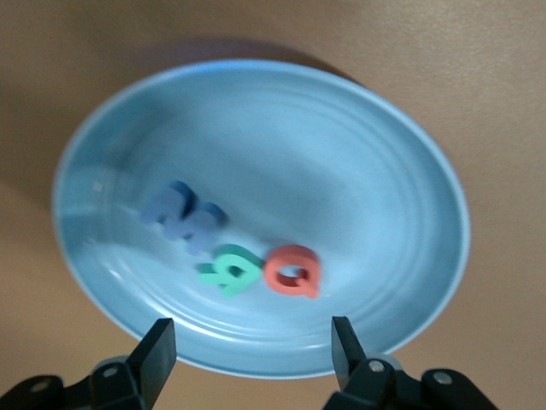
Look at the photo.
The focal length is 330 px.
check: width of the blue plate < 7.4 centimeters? No.
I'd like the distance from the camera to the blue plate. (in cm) 15.3 centimeters.
